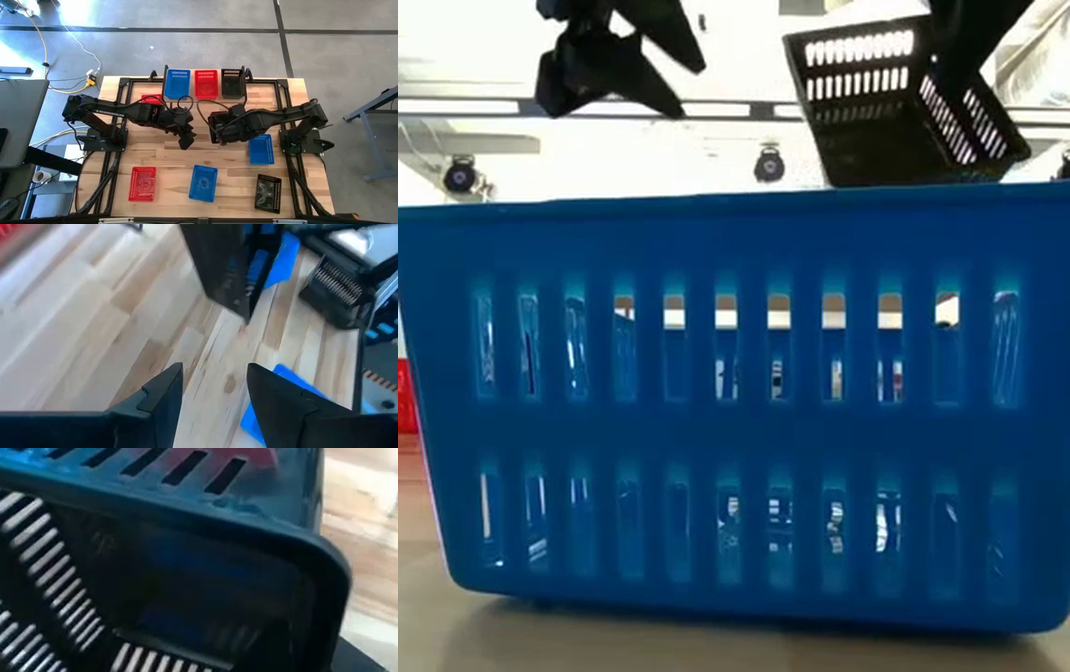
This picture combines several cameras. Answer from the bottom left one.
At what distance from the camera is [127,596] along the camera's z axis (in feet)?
0.641

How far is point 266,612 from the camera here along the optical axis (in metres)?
0.173

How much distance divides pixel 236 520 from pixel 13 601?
5.21 inches

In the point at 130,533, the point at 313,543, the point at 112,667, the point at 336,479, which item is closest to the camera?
the point at 313,543

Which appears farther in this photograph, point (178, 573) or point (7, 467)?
point (178, 573)

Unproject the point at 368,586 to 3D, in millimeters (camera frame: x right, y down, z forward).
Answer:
(136, 21, 330)

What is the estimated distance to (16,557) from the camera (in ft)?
0.549

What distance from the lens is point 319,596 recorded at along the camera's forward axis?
0.210 ft

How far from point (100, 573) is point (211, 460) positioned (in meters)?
0.120

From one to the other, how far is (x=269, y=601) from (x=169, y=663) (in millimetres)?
62

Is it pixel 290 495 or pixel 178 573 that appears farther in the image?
pixel 178 573

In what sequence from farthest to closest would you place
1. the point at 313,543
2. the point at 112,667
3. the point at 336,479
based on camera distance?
the point at 336,479 > the point at 112,667 > the point at 313,543

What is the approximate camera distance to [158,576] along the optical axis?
0.600 ft

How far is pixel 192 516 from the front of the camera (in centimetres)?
6.4

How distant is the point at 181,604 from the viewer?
188mm

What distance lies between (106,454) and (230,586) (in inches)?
3.92

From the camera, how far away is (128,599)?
0.196m

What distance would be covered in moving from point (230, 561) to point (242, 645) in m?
0.044

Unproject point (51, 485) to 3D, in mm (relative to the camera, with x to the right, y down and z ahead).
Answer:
(-23, -12, 72)

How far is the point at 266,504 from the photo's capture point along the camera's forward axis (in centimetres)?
6.8

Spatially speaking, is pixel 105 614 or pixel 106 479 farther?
pixel 105 614

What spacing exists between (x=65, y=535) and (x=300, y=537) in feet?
0.465

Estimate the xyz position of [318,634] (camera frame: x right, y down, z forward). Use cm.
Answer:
(1.9, 1.2, 6.8)
